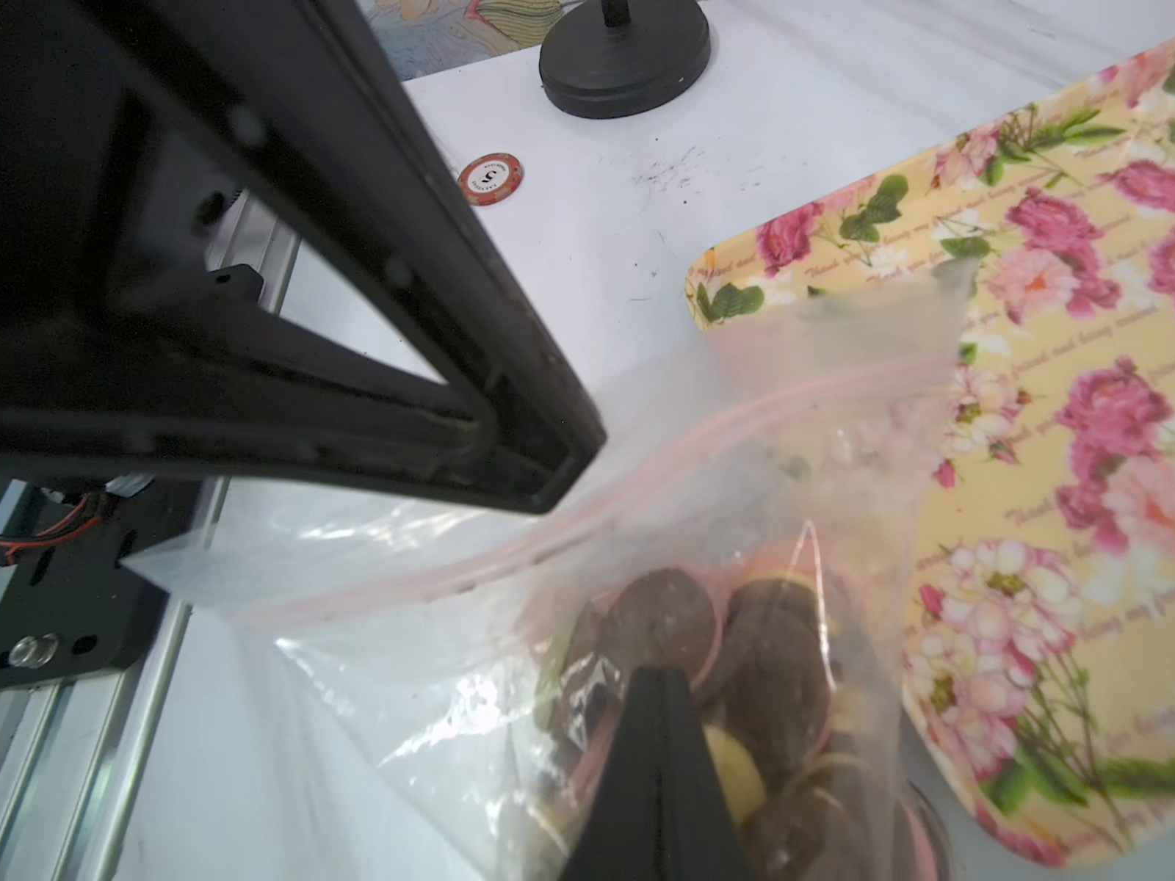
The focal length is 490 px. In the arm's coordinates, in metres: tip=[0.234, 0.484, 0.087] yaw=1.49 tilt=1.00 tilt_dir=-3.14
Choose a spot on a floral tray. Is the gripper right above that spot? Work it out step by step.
Floral tray: at (1140, 655)
Where the gripper would land: (687, 715)
Offset right in the image: about 0.127 m
Offset up in the image: about 0.013 m
Image right, in the arm's axes = (cos(yaw), sin(yaw)) = (cos(1.49), sin(1.49)) = (0.081, 0.997)
Image up, in the arm's axes = (-sin(yaw), cos(yaw)) = (-0.997, 0.081)
Move = offset right * image right + offset up * image up = 0.127 * (0.081, 0.997) + 0.013 * (-0.997, 0.081) = (-0.003, 0.128) m
Target = tip + move = (0.234, 0.484) + (-0.003, 0.128) = (0.231, 0.612) m
Length of the move = sqrt((-0.003)^2 + 0.128^2) = 0.128 m
Lined up (within 0.02 m)? 0.128 >= 0.02, so no
